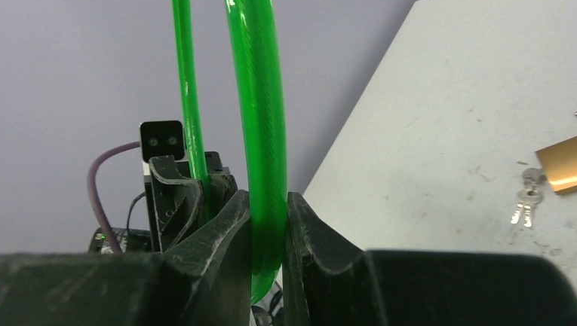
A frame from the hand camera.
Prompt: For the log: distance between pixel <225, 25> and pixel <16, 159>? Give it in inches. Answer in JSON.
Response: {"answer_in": 18}

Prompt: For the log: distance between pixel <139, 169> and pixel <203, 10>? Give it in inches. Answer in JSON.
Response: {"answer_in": 13}

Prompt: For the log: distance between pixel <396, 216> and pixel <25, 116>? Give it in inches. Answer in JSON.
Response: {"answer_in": 25}

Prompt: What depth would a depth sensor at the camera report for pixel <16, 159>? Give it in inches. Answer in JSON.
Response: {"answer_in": 21}

